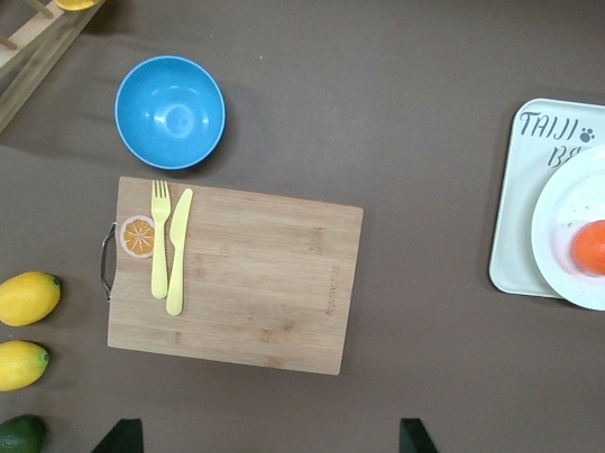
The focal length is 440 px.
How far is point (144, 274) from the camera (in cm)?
59.5
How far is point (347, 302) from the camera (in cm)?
60.2
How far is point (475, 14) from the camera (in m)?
0.570
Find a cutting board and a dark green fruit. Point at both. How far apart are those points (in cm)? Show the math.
Cutting board: pixel (269, 259), depth ≈ 59.3 cm
Dark green fruit: pixel (16, 441), depth ≈ 58.6 cm
Gap across the image ≈ 42.5 cm
Depth gap = 59.3 - 58.6 = 0.7 cm
Distance = sqrt(gap across the image^2 + depth gap^2) = sqrt(42.5^2 + 0.7^2) = 42.5 cm
